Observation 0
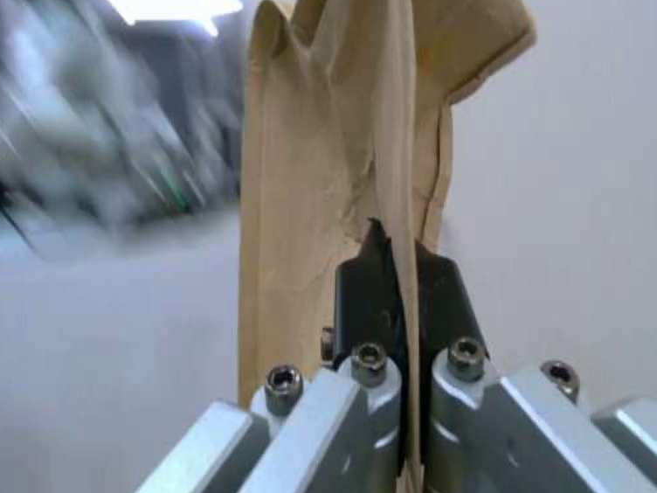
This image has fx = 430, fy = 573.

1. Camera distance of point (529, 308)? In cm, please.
About 85.5 cm.
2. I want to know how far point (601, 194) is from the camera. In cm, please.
Approximately 70.6 cm.
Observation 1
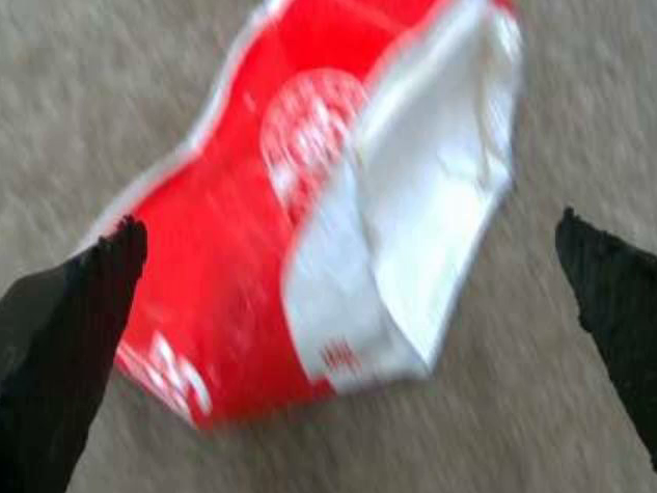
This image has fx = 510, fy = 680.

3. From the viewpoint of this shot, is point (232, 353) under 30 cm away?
Yep.
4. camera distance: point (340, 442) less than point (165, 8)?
Yep.
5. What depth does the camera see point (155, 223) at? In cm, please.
15.2 cm, roughly.
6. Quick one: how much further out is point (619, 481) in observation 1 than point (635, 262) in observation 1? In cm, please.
Estimated 6.2 cm.
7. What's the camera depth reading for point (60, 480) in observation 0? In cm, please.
Point (60, 480) in observation 0 sits about 59.4 cm away.
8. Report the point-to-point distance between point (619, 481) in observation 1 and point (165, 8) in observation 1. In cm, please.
About 21.7 cm.
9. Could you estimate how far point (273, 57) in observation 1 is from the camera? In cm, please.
Approximately 17.5 cm.
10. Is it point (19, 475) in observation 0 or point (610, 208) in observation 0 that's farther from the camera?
Point (610, 208) in observation 0 is farther.
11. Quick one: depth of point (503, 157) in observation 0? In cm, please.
It's 88.3 cm away.
